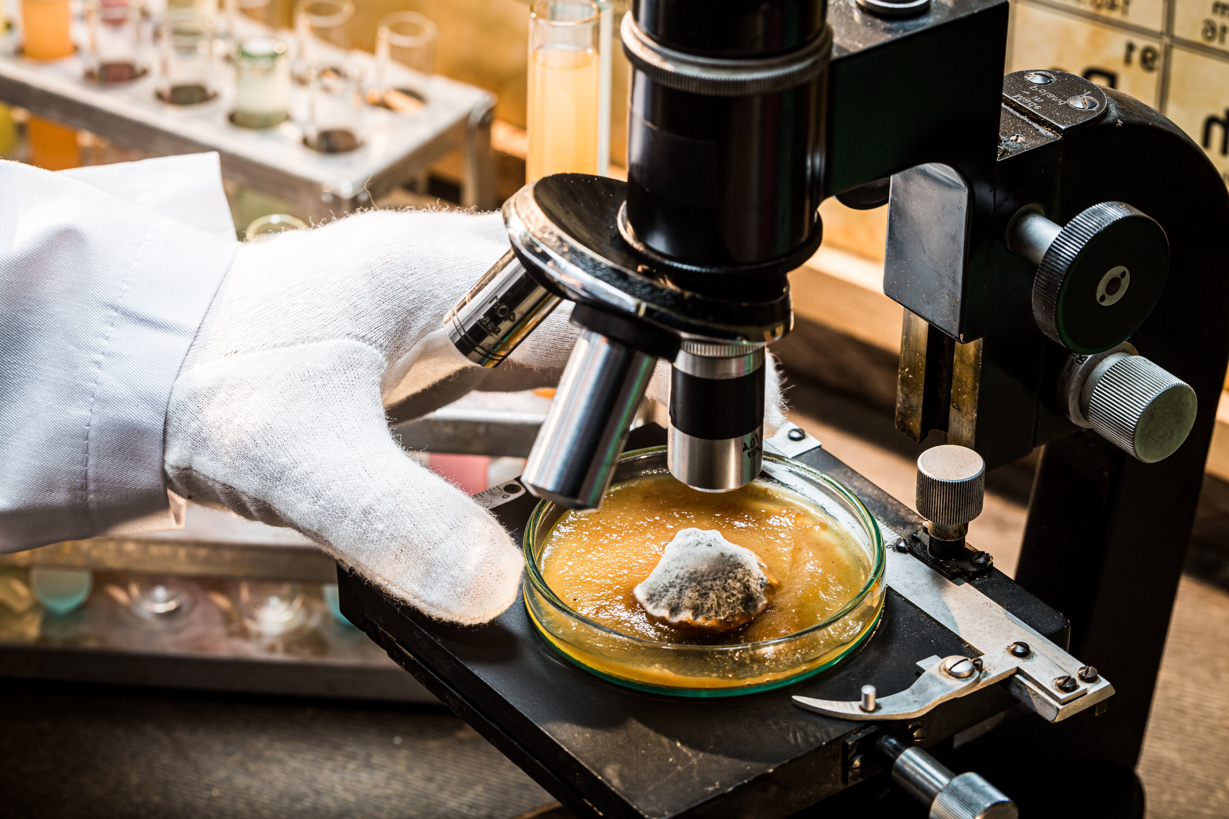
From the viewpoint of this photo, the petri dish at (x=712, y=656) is 497 mm away.
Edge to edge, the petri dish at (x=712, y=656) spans 83 mm.
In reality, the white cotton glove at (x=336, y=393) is 109 mm wide.
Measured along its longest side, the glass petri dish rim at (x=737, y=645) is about 87 mm.
